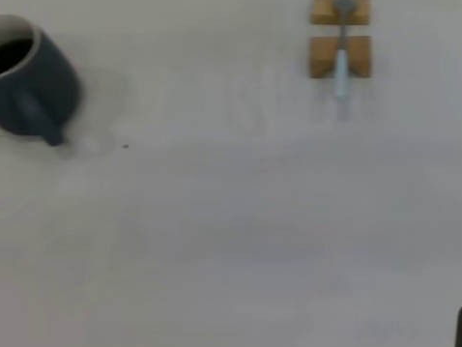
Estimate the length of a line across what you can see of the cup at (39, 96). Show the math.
Physical span ≈ 9.4 cm
Edge pixels: (39, 28), (39, 137)
Apparent span = 137 - 28 = 109 px
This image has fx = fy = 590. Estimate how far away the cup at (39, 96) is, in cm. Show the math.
Distance from the camera = focal length × physical span / apparent span = 590 × 9.4 / 109 = 50.9 cm
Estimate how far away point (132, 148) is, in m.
0.561
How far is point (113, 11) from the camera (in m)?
0.649
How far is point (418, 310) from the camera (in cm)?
46.9
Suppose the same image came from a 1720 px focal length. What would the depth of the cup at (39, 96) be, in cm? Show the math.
Distance from the camera = focal length × physical span / apparent span = 1720 × 9.4 / 109 = 148.3 cm
